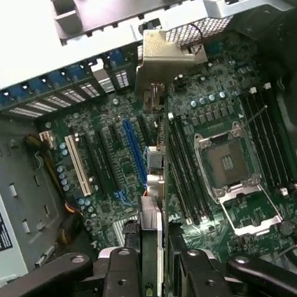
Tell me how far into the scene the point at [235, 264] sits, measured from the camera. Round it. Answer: 10 cm
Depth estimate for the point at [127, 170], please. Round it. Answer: 39 cm
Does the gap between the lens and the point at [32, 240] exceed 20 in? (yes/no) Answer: no
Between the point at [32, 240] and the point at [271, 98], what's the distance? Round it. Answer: 35 cm
